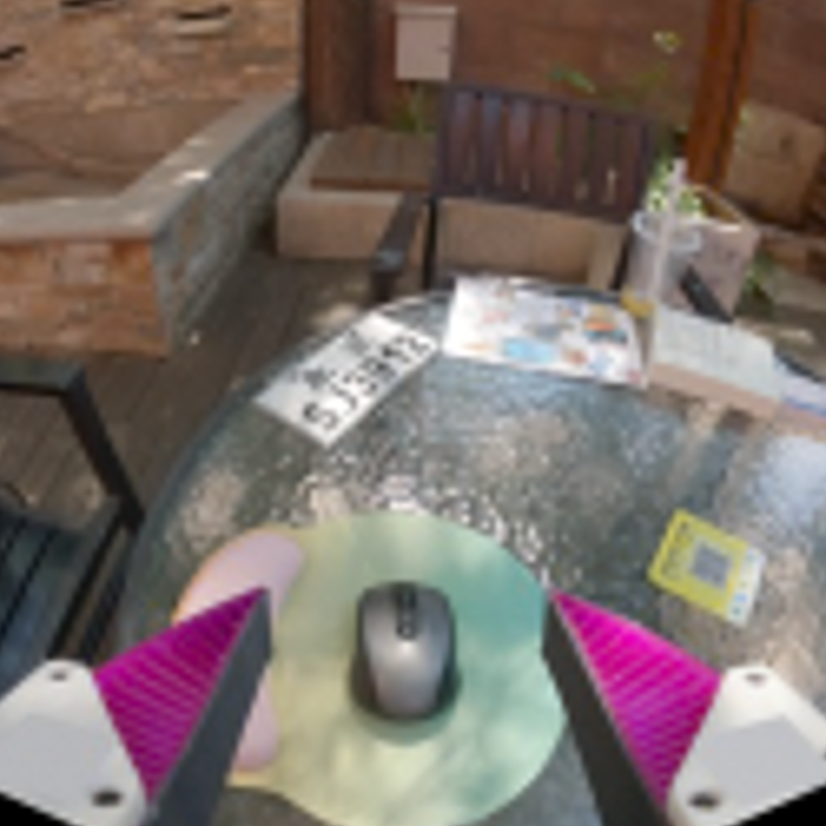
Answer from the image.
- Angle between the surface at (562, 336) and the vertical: 89 degrees
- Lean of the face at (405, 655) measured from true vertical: 86 degrees
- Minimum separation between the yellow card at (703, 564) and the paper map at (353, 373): 27 cm
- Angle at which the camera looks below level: 42 degrees
